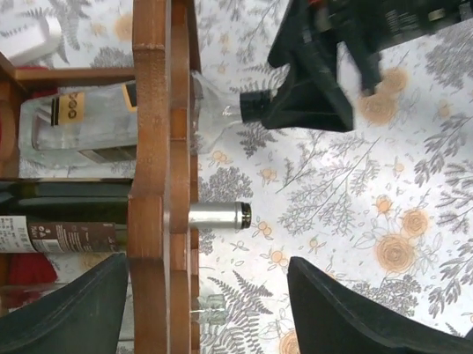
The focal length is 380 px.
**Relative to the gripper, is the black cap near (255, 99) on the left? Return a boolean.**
False

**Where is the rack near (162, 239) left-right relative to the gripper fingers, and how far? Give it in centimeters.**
Left: 2.0 centimeters

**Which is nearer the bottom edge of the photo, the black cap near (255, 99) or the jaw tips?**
The jaw tips

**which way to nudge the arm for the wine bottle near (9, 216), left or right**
Left

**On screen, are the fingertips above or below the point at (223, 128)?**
Below

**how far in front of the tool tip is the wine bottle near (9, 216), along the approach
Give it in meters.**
0.137 meters

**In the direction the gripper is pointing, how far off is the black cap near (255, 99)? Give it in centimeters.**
22.5 centimeters

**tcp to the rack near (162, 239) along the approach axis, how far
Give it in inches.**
0.5 inches

